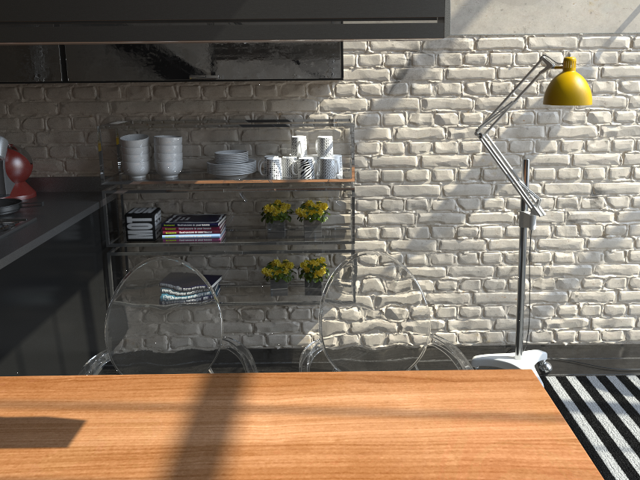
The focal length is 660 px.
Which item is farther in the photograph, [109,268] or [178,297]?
[109,268]

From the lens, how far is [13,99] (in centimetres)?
348

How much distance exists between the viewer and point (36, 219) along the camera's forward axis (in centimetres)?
294

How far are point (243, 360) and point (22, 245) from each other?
1.03m

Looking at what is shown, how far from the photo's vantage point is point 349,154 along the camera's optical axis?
138 inches

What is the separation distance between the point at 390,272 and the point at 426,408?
66 cm

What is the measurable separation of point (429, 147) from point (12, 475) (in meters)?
2.59

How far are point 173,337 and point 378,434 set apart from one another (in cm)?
91

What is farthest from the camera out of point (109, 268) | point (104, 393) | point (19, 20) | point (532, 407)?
point (109, 268)

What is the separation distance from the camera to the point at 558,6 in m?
3.30

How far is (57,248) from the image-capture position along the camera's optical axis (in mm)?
2839

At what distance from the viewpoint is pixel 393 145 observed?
3501 millimetres

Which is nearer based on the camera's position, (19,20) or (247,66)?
(19,20)

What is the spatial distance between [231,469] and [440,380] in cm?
65

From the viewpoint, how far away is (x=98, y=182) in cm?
357

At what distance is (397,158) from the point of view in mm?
3518

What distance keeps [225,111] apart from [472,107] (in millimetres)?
1305

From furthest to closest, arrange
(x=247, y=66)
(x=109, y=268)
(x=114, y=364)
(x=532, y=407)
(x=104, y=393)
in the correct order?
(x=109, y=268), (x=247, y=66), (x=114, y=364), (x=104, y=393), (x=532, y=407)

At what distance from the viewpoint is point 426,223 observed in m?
3.61

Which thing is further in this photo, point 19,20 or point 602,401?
point 602,401

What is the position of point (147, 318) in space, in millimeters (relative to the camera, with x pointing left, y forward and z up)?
(565, 2206, -255)

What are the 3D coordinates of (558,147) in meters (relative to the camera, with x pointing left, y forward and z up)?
(-1.28, 3.49, 0.50)

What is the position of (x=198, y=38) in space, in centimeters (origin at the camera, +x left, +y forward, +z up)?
(21, 115, 35)
